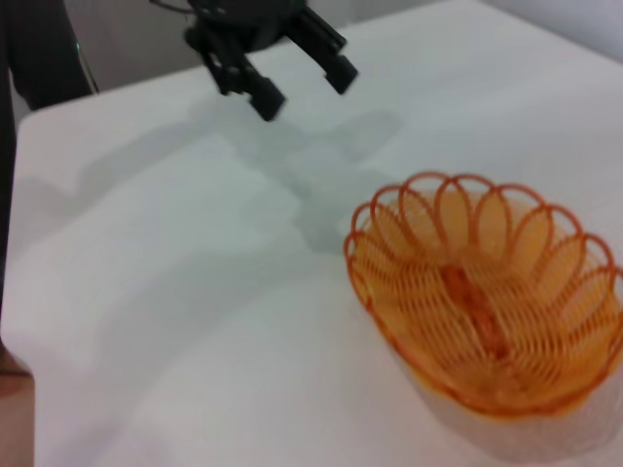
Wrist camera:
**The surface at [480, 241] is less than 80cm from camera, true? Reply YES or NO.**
YES

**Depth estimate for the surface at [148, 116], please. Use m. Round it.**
0.66m

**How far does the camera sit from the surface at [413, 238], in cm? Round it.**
39cm

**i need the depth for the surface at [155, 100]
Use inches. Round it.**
27in

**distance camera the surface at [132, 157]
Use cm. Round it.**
59cm

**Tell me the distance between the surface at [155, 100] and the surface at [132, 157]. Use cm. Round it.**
12cm

